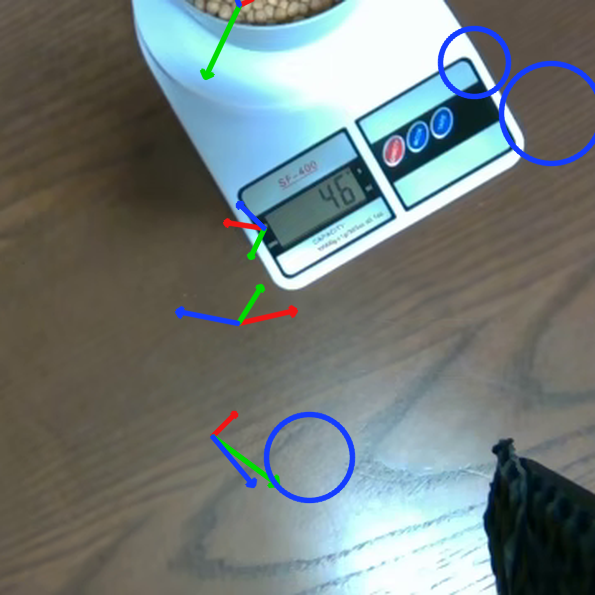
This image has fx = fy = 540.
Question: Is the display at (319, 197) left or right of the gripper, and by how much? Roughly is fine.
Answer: 4 centimeters right

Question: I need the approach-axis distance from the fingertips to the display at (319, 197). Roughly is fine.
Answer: 21 centimeters

